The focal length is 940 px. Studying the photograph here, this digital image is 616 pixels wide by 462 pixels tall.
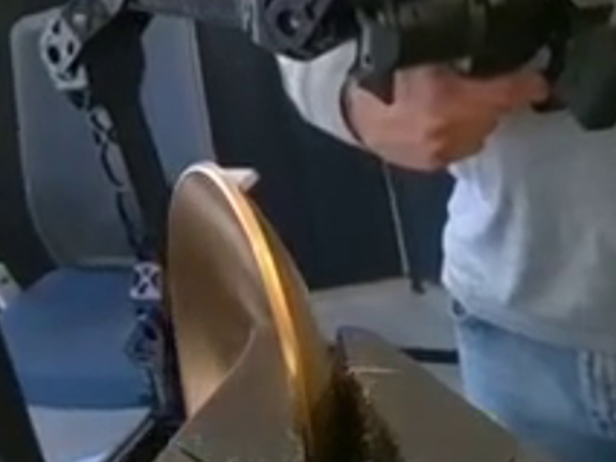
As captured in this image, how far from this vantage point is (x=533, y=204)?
676mm

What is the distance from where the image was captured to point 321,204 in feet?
9.302

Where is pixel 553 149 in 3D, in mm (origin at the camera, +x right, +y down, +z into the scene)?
(163, -55, 648)

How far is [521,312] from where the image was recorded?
2.381 feet

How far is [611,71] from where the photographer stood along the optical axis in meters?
0.447

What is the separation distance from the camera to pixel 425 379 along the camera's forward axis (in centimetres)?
9.1

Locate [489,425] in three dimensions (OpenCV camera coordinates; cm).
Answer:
(1.5, 1.6, 8.1)

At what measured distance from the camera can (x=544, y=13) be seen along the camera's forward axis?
44.1cm

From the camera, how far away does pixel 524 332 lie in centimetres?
74.2

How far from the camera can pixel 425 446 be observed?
0.076m

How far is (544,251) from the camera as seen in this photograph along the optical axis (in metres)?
0.687

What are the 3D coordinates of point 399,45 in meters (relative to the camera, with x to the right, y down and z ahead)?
(0.039, -0.082, 0.415)
